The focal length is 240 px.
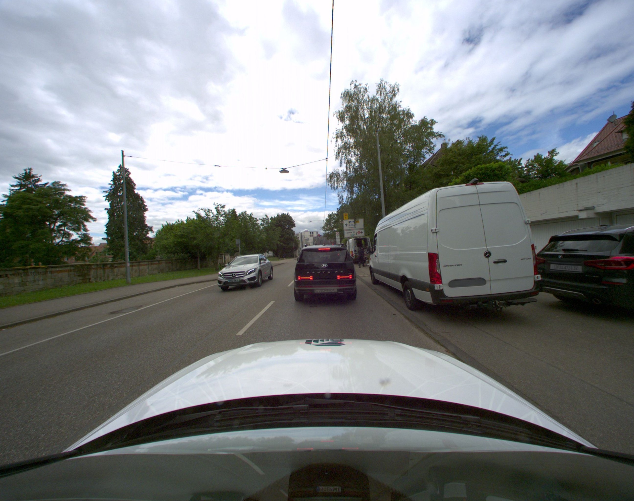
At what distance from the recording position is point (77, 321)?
268 inches

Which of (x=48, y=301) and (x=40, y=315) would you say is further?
(x=48, y=301)

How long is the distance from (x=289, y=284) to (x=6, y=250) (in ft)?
174

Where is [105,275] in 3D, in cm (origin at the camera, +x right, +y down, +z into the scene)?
(-1528, 180, 1675)

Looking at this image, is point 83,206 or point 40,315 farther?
point 83,206

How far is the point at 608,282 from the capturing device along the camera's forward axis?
397 cm

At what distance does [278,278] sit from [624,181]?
14.0 m

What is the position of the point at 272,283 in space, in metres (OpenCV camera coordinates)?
(-2.40, 1.66, 11.58)

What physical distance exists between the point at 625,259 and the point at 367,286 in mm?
6771

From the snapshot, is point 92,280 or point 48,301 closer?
point 48,301

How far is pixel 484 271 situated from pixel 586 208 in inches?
292

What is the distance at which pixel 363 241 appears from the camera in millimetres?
27685

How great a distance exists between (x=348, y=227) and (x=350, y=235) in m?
0.75

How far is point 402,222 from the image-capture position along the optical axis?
233 inches

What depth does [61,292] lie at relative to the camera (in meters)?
12.2

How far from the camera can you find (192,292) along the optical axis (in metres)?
10.9

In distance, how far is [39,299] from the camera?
10088 millimetres

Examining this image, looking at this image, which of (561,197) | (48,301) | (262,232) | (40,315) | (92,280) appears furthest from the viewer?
(262,232)

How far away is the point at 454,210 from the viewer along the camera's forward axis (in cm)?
443

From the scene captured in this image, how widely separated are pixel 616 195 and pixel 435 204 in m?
7.73

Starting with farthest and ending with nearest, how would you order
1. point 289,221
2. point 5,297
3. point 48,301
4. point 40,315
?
1. point 289,221
2. point 5,297
3. point 48,301
4. point 40,315

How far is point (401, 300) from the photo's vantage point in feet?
22.3

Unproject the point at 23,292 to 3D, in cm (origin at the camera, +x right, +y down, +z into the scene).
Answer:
(-1496, 218, 1193)
